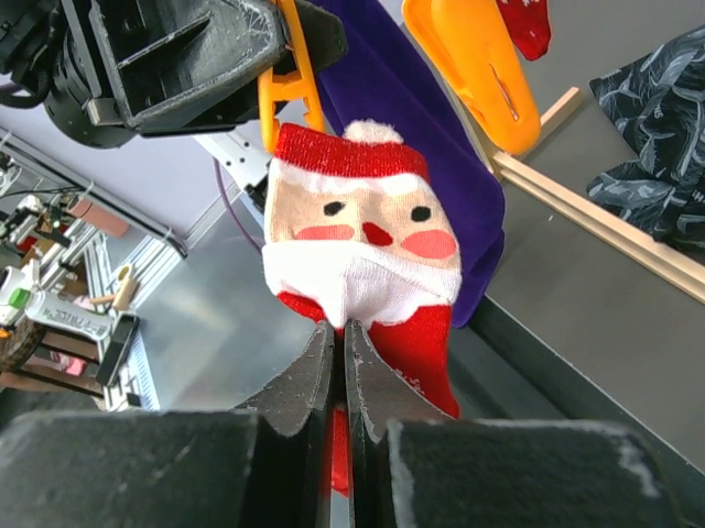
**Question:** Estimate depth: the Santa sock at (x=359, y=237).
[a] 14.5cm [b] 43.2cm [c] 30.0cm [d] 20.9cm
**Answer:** a

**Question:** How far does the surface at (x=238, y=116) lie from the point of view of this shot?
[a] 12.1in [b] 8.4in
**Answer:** b

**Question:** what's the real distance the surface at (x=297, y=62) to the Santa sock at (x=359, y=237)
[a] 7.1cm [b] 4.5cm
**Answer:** a

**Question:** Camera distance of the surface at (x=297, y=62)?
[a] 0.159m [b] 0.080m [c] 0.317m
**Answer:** a

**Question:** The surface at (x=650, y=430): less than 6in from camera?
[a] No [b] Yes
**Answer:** a

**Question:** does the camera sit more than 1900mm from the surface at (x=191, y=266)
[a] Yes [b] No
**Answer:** b

